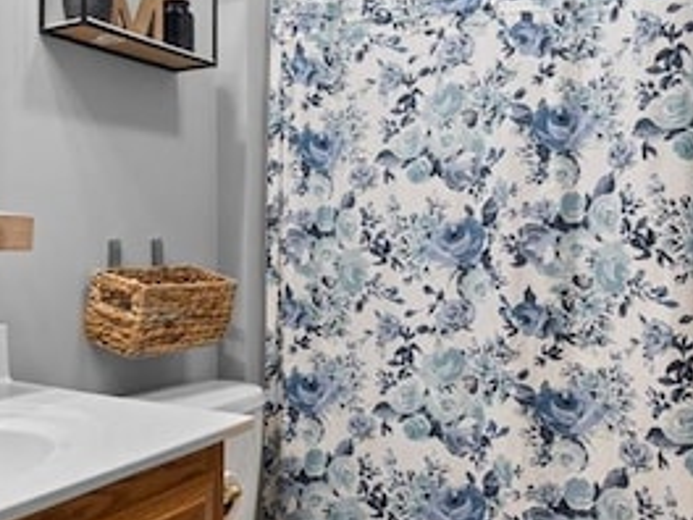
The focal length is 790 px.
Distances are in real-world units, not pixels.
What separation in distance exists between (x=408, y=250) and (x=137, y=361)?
69 centimetres

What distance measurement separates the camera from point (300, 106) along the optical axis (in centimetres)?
201

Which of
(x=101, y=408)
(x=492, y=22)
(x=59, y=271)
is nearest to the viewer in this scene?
(x=101, y=408)

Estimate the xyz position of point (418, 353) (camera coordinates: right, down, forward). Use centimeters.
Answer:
(17, 22, 190)

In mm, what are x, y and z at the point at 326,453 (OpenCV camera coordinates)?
(-56, 486, 1994)

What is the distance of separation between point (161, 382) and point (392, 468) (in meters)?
0.60

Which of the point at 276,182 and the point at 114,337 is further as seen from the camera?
the point at 276,182

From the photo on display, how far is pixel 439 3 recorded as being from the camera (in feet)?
6.20

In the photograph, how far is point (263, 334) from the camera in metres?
2.08

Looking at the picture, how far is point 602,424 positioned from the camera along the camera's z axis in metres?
1.74

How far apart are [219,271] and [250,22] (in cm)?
65

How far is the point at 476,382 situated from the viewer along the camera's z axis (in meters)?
1.85

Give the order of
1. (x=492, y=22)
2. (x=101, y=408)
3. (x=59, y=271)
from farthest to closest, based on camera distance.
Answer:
1. (x=492, y=22)
2. (x=59, y=271)
3. (x=101, y=408)

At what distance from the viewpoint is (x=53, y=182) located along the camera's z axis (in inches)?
59.4

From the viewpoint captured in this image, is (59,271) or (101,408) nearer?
(101,408)

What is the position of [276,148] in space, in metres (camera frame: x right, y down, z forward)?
(-0.19, -0.29, 2.03)

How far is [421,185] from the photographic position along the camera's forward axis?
74.9 inches

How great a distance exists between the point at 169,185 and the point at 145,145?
119 mm

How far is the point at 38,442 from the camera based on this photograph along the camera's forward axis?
1070 millimetres

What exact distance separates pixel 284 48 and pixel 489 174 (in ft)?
2.07

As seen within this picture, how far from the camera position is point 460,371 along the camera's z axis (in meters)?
1.87

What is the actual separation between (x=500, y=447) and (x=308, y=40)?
3.60 feet
